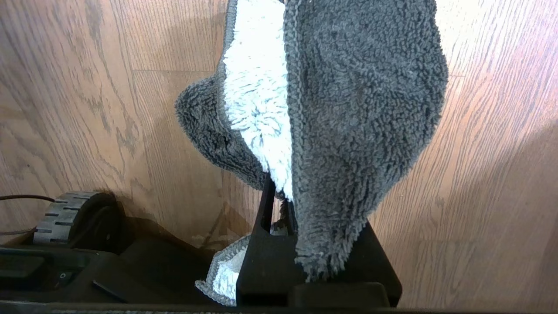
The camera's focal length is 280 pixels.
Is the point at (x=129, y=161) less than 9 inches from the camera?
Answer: nope
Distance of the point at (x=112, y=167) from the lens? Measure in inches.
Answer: 19.3 inches
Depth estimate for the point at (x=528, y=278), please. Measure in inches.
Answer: 24.6 inches
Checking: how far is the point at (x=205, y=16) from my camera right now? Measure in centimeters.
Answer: 39.4 centimeters
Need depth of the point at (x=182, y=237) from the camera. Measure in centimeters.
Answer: 54.7 centimeters
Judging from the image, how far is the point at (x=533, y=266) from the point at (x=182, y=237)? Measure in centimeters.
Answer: 75.5 centimeters
